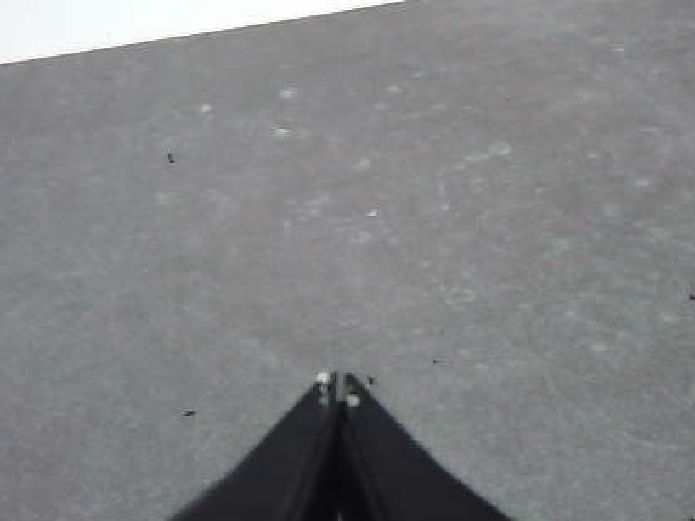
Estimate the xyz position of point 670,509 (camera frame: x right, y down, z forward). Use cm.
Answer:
(10.3, 8.0, 25.2)

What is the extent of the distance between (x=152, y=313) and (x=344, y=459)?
0.270 meters

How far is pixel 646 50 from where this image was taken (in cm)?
59.1

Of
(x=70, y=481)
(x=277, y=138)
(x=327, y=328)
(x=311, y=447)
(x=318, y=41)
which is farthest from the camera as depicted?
(x=318, y=41)

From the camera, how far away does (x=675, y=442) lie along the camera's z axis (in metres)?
0.274

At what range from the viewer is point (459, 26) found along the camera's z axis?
683 millimetres

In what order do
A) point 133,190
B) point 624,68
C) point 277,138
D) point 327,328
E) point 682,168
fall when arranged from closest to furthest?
point 327,328
point 682,168
point 133,190
point 277,138
point 624,68

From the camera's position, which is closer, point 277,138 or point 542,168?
point 542,168

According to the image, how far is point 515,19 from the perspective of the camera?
0.682 metres

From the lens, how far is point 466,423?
0.289m

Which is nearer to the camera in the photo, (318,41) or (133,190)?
(133,190)

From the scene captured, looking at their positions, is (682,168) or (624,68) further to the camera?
(624,68)

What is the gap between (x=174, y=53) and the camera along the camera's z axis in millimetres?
689

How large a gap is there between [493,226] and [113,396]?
0.675ft

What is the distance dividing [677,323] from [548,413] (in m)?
0.079

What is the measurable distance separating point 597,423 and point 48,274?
0.905 ft

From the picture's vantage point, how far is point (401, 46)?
649mm

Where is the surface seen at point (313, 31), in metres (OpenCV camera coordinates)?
(-0.031, -0.212, 0.706)

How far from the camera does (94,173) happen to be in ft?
1.623

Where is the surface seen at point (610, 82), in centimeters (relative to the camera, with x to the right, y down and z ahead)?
(18.6, -12.6, 54.7)

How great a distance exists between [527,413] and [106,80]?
0.489m

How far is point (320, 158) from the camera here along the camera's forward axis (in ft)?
1.602

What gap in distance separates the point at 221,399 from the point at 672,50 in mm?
458
